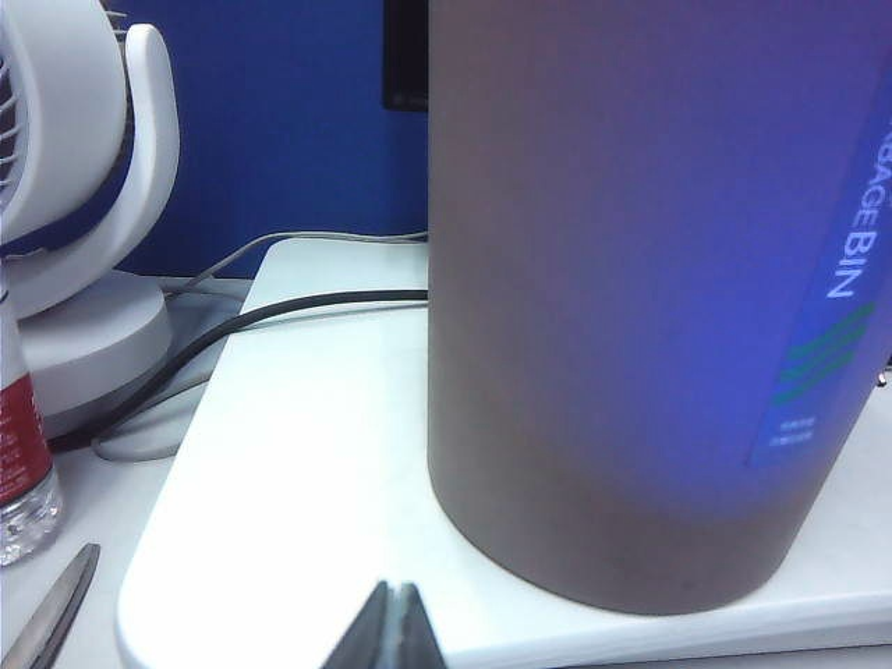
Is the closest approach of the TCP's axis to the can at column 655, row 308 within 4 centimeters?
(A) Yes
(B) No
B
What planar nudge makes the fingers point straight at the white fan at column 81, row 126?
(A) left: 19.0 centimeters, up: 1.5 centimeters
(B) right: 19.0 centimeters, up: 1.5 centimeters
A
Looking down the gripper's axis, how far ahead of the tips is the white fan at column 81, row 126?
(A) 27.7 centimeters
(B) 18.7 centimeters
A
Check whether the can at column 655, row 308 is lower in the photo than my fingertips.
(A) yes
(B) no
B
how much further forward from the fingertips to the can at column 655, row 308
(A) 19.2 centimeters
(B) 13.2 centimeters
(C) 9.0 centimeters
C
